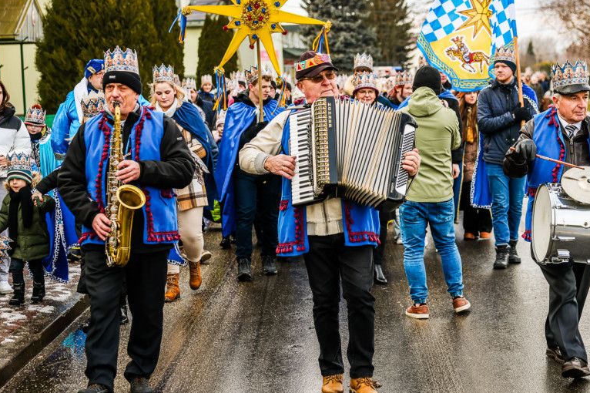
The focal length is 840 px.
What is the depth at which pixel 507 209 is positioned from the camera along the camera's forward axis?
8.92 metres

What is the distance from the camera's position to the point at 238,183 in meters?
8.95

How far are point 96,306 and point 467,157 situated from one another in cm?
666

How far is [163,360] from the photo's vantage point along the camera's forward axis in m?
6.05

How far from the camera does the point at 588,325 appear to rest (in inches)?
262

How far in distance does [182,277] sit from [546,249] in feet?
15.1

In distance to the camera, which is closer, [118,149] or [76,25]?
[118,149]

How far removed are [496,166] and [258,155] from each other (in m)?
4.55

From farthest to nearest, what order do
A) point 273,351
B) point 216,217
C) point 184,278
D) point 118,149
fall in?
point 216,217 > point 184,278 > point 273,351 > point 118,149

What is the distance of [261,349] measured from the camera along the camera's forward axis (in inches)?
247

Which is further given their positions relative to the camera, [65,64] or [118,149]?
[65,64]

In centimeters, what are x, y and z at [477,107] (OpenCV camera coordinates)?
(201, -98, 919)

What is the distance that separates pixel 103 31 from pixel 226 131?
27.5ft

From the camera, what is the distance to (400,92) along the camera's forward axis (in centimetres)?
1057

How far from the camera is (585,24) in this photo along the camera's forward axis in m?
56.0

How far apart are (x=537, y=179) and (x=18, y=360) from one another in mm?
3867

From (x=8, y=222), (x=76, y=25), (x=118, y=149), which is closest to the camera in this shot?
(x=118, y=149)

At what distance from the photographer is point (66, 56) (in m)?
16.4

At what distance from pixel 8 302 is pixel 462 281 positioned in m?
4.14

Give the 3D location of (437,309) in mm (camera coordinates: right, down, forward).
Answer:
(1247, 985, 7310)

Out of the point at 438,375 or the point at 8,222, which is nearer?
the point at 438,375

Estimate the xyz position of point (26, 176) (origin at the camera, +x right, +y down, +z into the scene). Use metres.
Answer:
(-2.41, -0.18, 7.61)

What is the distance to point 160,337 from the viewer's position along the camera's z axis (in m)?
5.35
